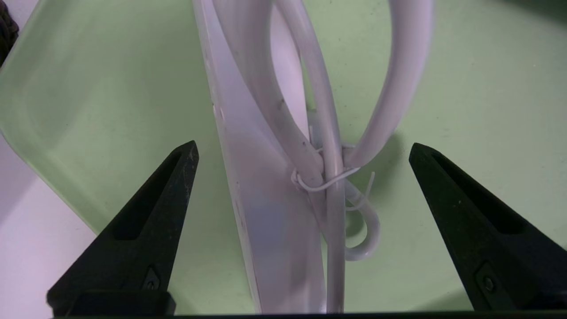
Tell me how far into the scene point (113,282) sits, measured from the camera. (in centimeters) Tell me briefly. Depth: 6.3 cm.
Let me know the depth of point (380,87). (in centimeters) Tell me briefly. Maybe 13.3 cm.
Can you tell how far point (215,208) is from the camera in centimeters? Tell me briefly. Approximately 17.3 cm.
How far does the camera sit from point (392,258) in centimeters? Answer in a sentence. It's 15.8 cm away.
